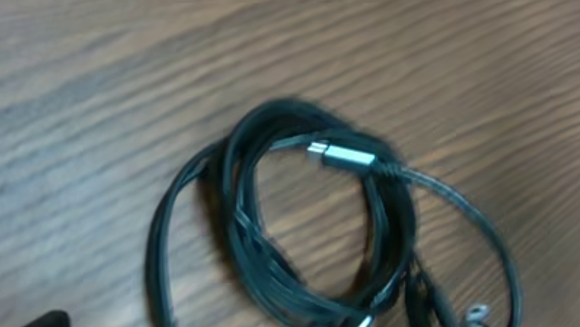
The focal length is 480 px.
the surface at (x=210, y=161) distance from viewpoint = 237 millimetres
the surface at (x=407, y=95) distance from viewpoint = 316 millimetres
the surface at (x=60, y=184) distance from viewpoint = 201 millimetres
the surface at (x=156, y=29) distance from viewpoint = 244 millimetres
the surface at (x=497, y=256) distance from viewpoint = 314 millimetres
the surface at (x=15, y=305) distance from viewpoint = 181 millimetres
